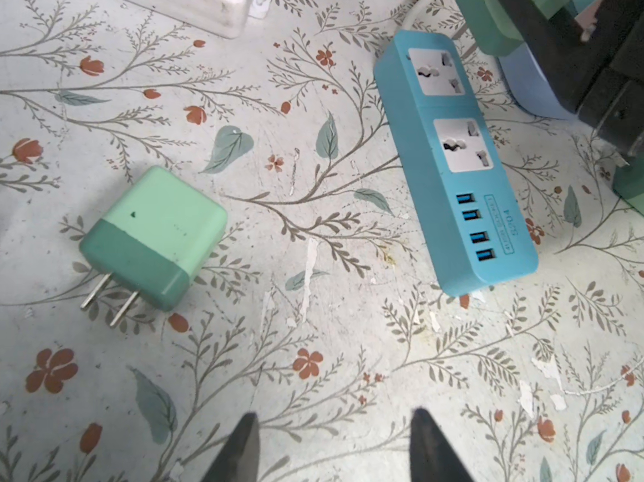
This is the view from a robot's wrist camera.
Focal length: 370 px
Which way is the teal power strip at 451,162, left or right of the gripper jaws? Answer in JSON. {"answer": "right"}
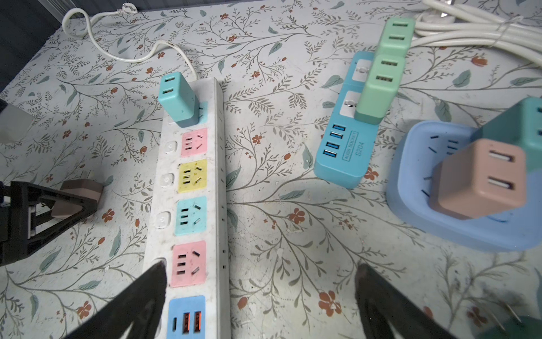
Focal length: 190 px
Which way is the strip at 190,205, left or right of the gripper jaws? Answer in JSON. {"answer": "left"}
